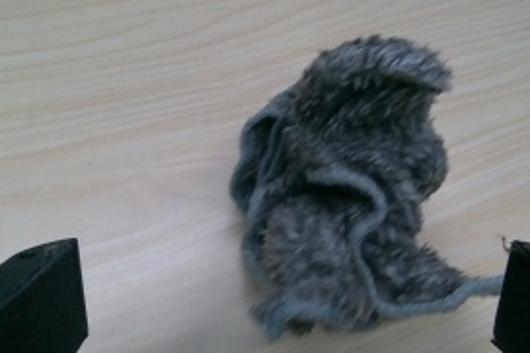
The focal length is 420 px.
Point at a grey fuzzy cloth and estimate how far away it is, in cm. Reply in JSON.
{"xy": [341, 168], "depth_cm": 13.3}
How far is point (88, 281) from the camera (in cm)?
17.1
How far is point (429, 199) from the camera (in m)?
0.205
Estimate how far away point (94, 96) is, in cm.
22.6
